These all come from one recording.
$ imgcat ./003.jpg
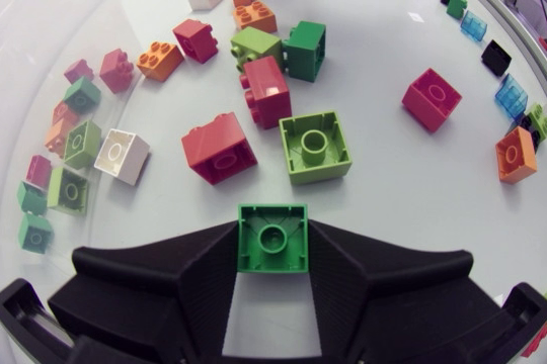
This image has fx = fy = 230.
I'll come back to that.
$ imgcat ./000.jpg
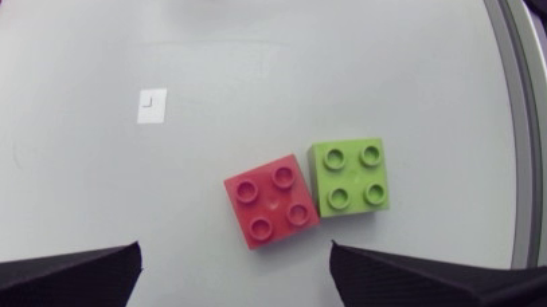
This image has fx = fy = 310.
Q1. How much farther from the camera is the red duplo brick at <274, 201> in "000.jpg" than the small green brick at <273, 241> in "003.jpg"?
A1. 2.1 centimeters

